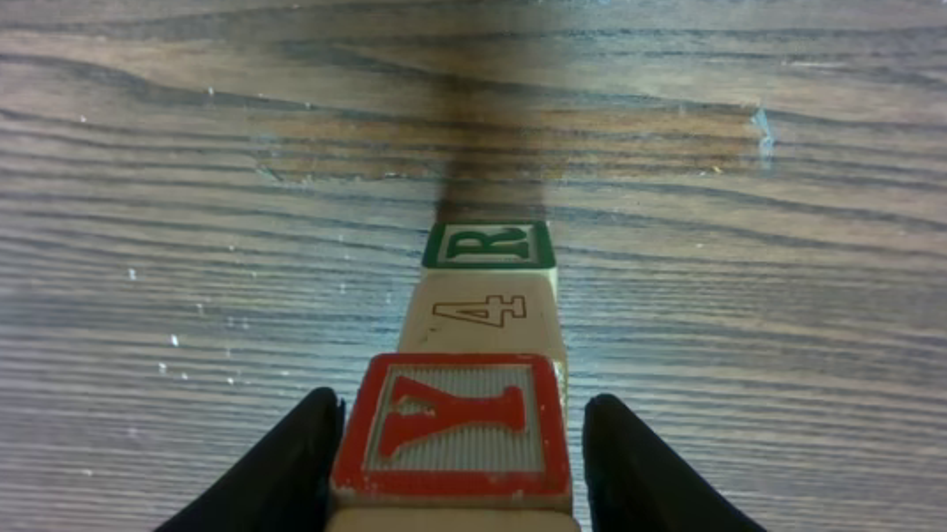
Question: The gripper tips — how far from the cube located at <454, 440>?
Answer: 2.1 cm.

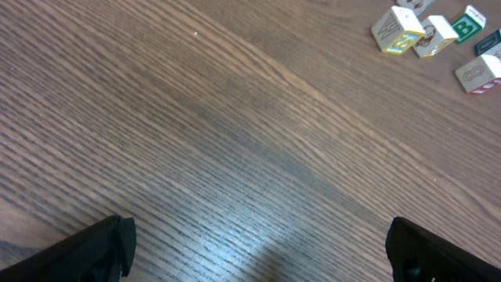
Question: The gripper tips — how far from the blue-faced cube located at <488, 47>?
Answer: 42.2 cm.

